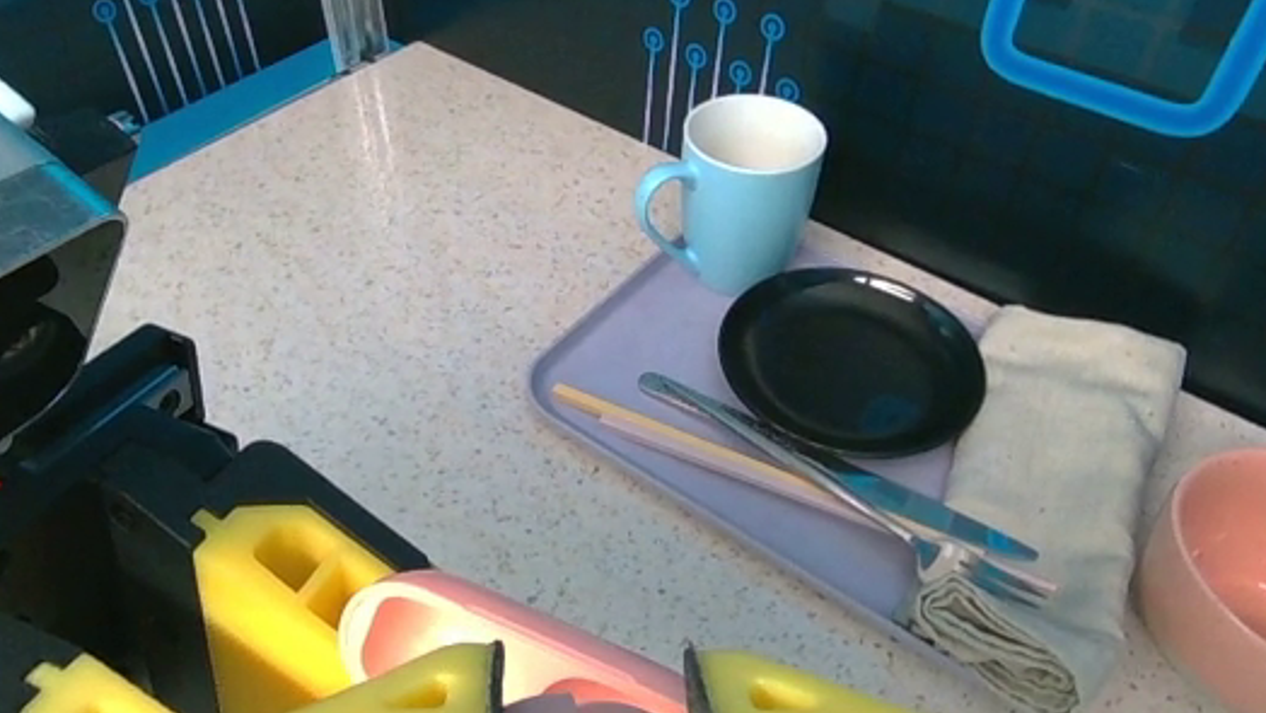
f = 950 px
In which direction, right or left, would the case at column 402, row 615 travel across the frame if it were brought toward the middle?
right
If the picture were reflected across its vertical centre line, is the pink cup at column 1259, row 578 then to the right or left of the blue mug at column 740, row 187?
left
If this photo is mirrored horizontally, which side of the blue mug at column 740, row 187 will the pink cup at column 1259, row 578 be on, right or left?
left
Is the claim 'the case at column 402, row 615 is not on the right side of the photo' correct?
yes
